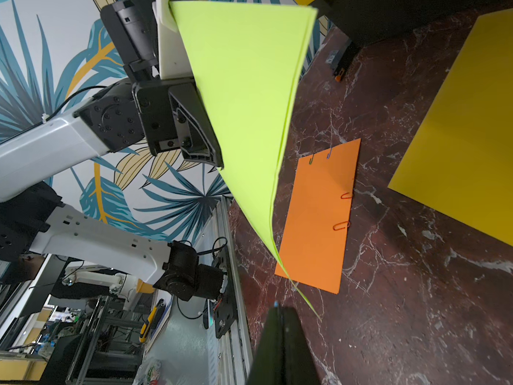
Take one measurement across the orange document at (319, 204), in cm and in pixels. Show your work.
Real span: about 20.8 cm
Opposite edges: (307, 284), (328, 149)
Span in pixels = sqrt((328 - 307)^2 + (284 - 149)^2) = 137 px
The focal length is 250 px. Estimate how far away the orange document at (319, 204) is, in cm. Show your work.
Depth = focal length * real span / span in pixels = 250 * 20.8 / 137 = 38.0 cm
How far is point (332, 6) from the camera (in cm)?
37.8
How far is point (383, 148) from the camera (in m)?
0.335
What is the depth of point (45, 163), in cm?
30.2
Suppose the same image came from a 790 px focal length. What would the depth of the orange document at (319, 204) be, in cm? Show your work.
Depth = focal length * real span / span in pixels = 790 * 20.8 / 137 = 119.9 cm
